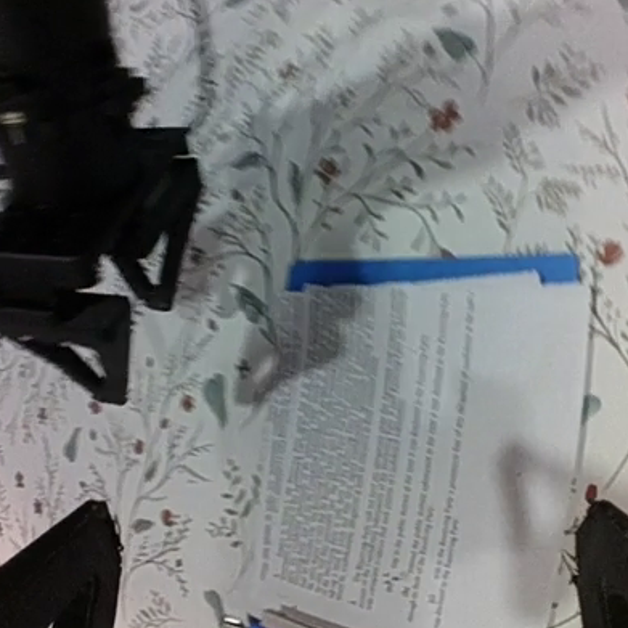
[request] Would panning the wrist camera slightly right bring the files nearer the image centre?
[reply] yes
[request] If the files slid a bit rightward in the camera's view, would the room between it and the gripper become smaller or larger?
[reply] larger
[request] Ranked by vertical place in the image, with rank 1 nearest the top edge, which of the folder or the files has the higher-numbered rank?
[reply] the files
